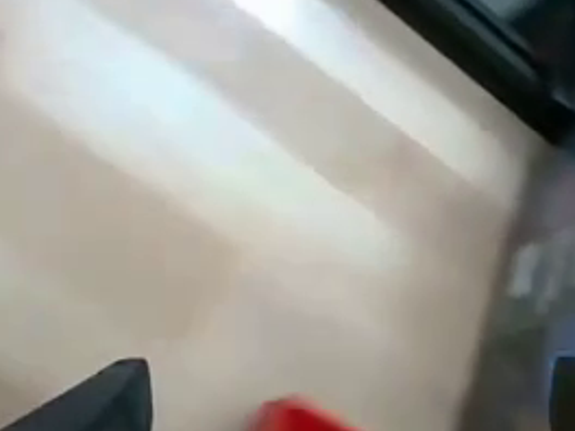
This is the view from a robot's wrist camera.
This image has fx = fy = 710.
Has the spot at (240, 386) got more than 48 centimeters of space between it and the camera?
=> no
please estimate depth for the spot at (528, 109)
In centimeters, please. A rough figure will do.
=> I'd say 33 centimeters.
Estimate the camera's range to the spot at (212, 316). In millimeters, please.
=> The spot at (212, 316) sits about 222 millimeters away.
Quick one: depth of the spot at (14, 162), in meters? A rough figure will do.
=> The depth is 0.21 meters.
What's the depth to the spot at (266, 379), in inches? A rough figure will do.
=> It's roughly 9 inches from the lens.
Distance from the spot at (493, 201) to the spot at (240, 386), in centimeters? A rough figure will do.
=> Around 15 centimeters, point to point.
